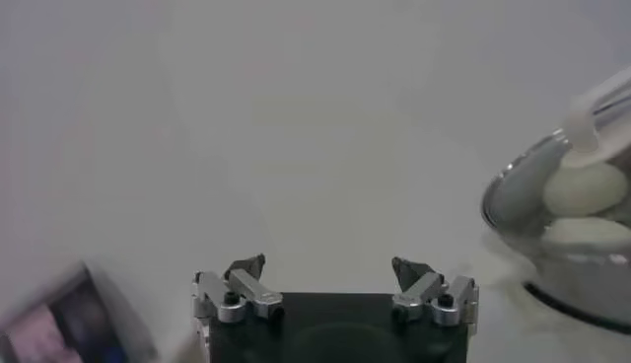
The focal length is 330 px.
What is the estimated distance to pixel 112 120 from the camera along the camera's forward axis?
1.861 feet

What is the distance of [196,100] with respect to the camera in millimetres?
539

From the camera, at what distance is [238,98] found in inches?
20.71

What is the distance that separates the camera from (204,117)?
53.9cm

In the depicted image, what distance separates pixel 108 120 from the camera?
0.569 metres

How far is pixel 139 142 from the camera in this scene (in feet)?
1.847

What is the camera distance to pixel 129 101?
0.559 meters

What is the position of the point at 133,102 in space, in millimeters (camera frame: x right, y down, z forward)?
(-318, -140, 558)

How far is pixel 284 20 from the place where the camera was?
50.1 centimetres

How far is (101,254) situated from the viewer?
0.596 metres
